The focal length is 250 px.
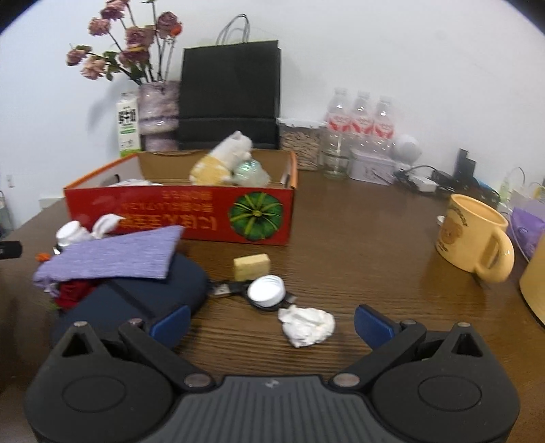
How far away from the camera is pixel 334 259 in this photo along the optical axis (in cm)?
27.8

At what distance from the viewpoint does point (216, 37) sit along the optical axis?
20.68 inches

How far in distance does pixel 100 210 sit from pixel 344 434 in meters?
0.35

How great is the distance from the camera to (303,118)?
632 millimetres

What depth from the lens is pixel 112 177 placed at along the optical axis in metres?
0.38

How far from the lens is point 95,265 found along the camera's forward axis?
17.3 cm

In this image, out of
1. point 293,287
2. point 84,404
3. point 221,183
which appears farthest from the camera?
point 221,183

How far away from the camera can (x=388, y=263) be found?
0.902 ft

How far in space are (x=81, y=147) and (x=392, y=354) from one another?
3.681 ft

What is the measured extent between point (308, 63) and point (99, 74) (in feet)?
1.85

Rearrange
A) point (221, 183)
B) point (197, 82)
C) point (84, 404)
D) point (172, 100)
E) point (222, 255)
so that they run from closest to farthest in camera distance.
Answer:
point (84, 404) → point (222, 255) → point (221, 183) → point (197, 82) → point (172, 100)

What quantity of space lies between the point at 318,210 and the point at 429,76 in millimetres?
578

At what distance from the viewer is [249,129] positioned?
1.834ft

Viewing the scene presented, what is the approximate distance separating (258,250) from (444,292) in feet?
0.71

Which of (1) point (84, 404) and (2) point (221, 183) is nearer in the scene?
(1) point (84, 404)

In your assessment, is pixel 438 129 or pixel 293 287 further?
pixel 438 129

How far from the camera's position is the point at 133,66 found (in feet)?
1.58

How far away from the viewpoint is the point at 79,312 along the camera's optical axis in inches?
5.22

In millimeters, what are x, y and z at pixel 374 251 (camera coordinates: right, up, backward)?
(124, -7, -296)

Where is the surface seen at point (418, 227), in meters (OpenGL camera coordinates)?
(0.236, 0.031, -0.366)

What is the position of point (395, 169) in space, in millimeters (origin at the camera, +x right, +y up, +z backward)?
(307, 192, -565)

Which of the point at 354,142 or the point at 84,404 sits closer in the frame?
the point at 84,404

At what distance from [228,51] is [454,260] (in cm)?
62.5
